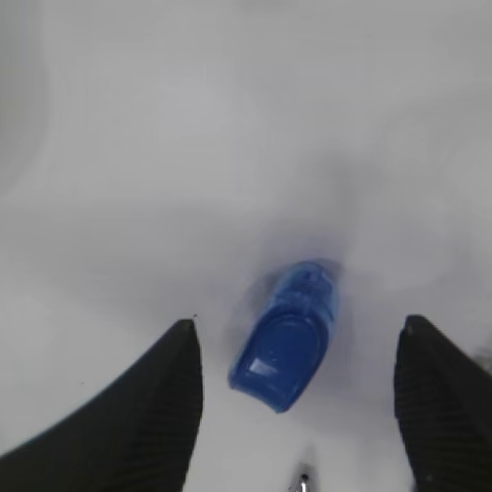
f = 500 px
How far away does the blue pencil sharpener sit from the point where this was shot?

It's 12.5 centimetres away.

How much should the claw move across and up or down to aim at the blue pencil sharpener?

0.1 centimetres left and 0.3 centimetres down to line up with the blue pencil sharpener.

